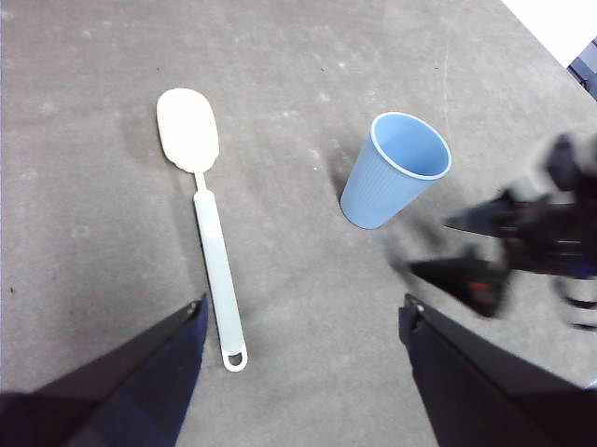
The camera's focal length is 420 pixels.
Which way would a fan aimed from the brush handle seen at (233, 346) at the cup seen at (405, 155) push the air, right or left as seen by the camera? Right.
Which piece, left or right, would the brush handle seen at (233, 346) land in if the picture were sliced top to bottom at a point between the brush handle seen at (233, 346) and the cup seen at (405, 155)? Left.
